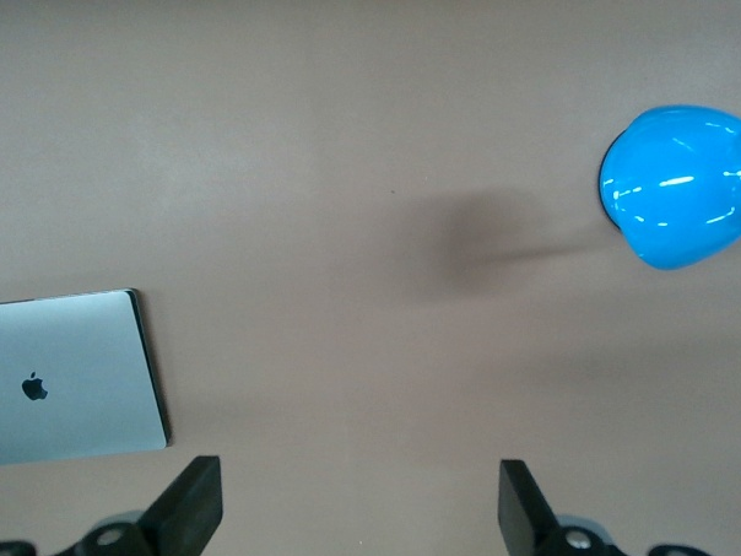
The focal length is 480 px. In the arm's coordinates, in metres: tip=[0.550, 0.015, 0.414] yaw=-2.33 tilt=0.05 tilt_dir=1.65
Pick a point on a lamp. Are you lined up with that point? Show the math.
Lamp: pixel (675, 184)
Spot straight below the gripper: (395, 292)
Gap right in the picture ≈ 0.196 m
Gap up in the picture ≈ 0.107 m
Picture right, in the arm's axes = (cos(yaw), sin(yaw)) = (cos(-2.33), sin(-2.33)) = (-0.688, -0.725)
Picture up, in the arm's axes = (-sin(yaw), cos(yaw)) = (0.725, -0.688)
Move = gap right * picture right + gap up * picture up = 0.196 * (-0.688, -0.725) + 0.107 * (0.725, -0.688) = (-0.057, -0.216) m
Goal = tip + move = (0.550, 0.015) + (-0.057, -0.216) = (0.493, -0.201) m
Length of the move = sqrt((-0.057)^2 + (-0.216)^2) = 0.223 m
Lined up (within 0.02 m)? 0.223 >= 0.02, so no
